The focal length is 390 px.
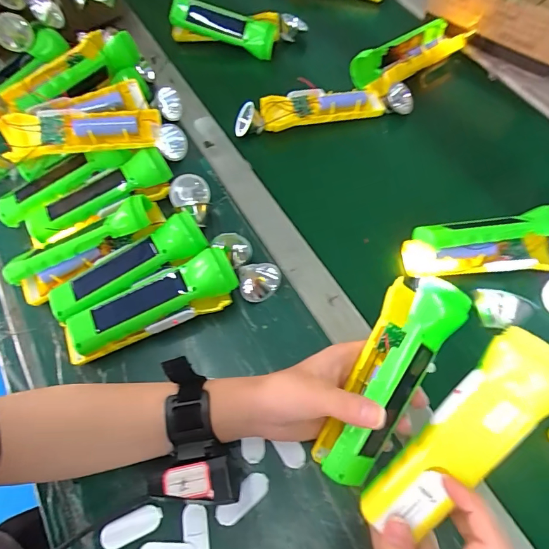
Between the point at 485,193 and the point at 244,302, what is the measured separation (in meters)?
0.489

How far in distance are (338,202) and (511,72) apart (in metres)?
0.310

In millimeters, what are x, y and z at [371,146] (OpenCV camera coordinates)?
(142, -188, 565)

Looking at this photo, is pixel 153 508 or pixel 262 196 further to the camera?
pixel 262 196

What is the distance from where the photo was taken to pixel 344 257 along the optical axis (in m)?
0.738

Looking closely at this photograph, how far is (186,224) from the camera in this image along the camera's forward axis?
390 millimetres

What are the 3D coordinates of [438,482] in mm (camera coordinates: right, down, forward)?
(105, 133, 247)

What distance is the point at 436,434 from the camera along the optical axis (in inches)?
10.04

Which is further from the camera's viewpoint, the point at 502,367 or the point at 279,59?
the point at 279,59

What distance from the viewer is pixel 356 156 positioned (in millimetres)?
578

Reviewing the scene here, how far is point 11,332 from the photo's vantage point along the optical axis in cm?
40.2

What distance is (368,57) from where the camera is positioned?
1.728 feet

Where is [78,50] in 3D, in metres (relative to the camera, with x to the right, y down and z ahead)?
(-0.236, -0.270, 0.465)

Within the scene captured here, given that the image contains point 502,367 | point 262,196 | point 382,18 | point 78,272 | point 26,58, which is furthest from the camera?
point 382,18

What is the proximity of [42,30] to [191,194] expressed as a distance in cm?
32.8

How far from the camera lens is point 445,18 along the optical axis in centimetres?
57.2

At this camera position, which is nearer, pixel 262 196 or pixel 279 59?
pixel 262 196

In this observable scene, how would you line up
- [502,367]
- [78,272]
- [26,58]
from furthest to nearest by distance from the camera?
[26,58] → [78,272] → [502,367]

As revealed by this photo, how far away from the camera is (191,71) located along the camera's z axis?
630 mm

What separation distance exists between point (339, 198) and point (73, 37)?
17.61 inches

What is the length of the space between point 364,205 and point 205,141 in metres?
0.295

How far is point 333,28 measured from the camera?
65.2 centimetres

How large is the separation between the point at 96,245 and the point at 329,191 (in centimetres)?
37.7
